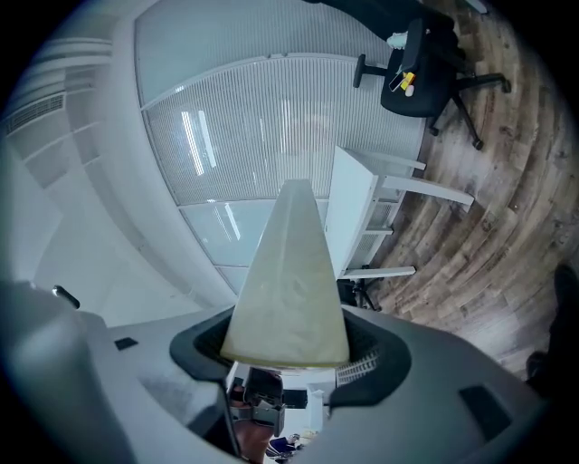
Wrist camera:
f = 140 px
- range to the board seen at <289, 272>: 10 cm
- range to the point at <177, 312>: 205 cm
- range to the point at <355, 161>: 53 cm
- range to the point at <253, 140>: 85 cm
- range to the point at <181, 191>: 113 cm
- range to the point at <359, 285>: 150 cm
